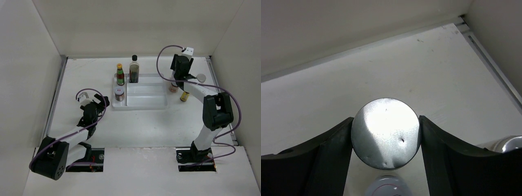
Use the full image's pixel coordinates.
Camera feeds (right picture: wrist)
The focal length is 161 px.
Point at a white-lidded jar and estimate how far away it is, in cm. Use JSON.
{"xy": [387, 185], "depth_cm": 18.9}
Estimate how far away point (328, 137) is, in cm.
9.4
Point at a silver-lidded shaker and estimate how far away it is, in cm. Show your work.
Position in the image: (383, 134)
Edges: (386, 98), (386, 169)
Size in pixels = 169 − 98 = 71 px
True size ≈ 5.5 cm
Distance = focal length × true size / size in pixels = 161 × 5.5 / 71 = 12.5 cm
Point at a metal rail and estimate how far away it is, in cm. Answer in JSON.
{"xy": [493, 65], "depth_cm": 37.8}
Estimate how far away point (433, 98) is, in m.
0.335
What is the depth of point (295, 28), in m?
0.304
